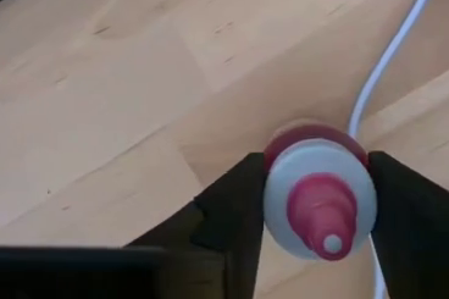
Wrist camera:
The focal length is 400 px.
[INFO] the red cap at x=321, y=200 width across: 14 mm
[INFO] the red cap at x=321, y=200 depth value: 79 mm
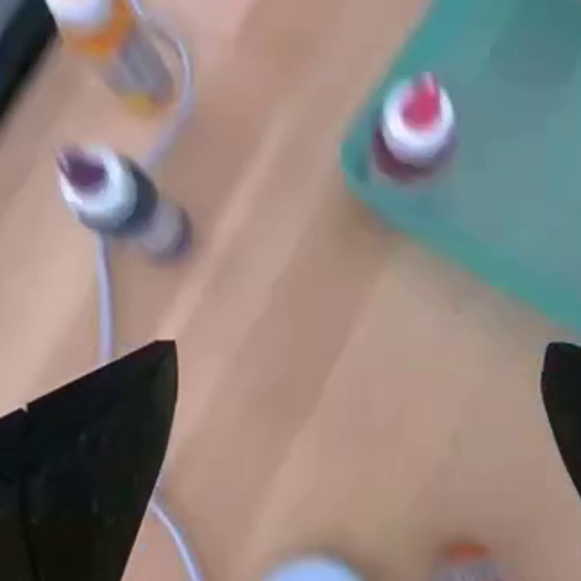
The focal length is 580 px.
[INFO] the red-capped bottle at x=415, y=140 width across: 30 mm
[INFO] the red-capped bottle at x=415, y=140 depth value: 227 mm
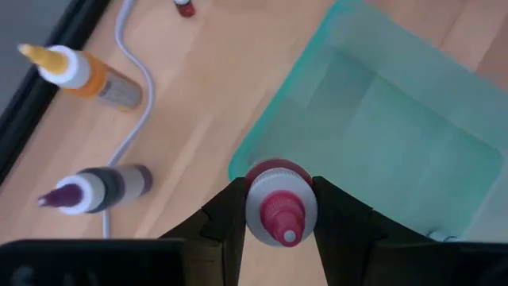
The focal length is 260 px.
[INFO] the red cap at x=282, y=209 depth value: 81 mm
